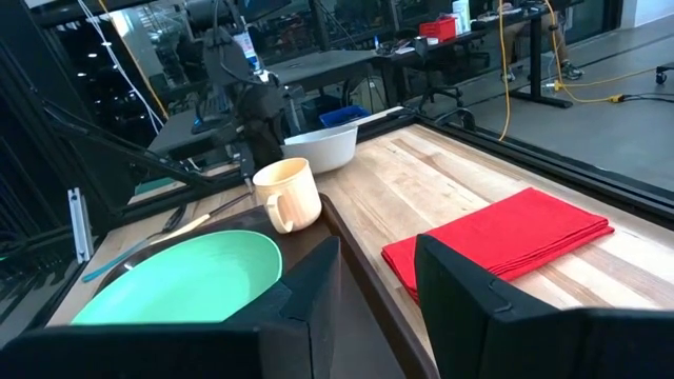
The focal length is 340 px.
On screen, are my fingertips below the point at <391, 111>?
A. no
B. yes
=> B
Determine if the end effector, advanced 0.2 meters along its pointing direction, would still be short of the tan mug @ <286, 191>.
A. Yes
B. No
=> A
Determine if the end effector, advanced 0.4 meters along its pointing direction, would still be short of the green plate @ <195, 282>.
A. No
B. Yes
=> A
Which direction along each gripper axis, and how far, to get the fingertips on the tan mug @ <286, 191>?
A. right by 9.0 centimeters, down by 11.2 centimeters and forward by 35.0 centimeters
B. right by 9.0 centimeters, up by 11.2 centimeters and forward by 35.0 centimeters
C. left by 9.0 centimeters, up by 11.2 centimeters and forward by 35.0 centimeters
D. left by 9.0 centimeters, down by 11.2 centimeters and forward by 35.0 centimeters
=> D
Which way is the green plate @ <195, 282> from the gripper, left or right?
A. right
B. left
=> B
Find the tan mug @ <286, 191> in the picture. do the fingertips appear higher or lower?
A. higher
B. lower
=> B
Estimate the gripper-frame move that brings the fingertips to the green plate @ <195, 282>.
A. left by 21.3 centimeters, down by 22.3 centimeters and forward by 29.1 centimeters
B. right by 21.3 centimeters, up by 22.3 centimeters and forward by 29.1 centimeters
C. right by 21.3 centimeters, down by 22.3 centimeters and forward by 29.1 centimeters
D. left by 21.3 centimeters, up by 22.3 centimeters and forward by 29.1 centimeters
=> A
